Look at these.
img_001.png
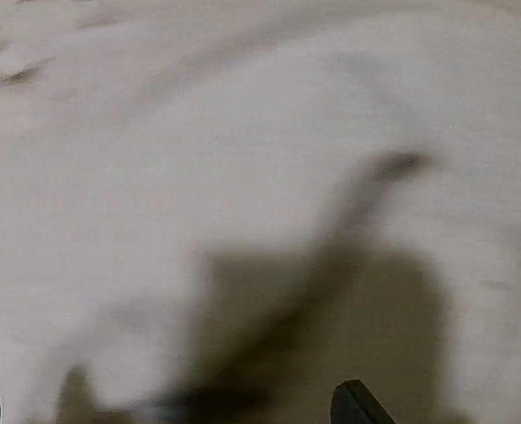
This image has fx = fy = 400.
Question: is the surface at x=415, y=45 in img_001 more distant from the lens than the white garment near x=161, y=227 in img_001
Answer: Yep

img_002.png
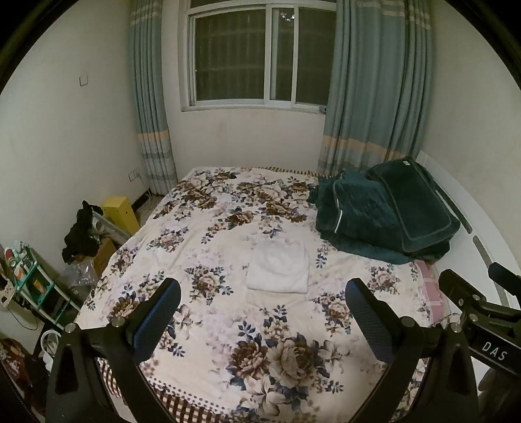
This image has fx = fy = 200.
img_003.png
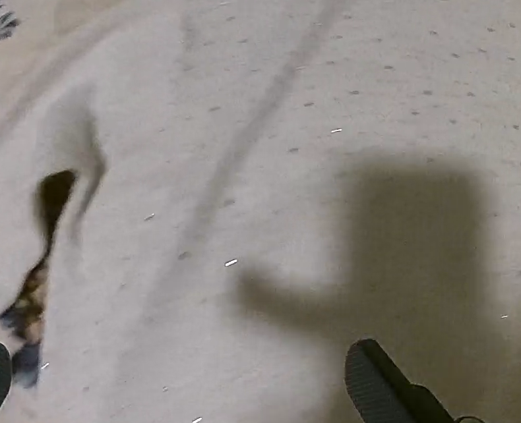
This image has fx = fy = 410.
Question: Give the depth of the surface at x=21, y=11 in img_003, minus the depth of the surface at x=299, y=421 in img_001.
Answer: 22.3 cm

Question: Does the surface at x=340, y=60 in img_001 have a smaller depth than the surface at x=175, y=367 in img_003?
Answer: Yep

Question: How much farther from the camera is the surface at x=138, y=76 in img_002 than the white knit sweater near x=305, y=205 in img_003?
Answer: 100.3 cm

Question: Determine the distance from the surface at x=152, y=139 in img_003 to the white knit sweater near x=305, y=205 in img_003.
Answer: 12.1 cm

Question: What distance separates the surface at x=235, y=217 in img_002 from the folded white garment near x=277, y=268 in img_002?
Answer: 42.9 cm

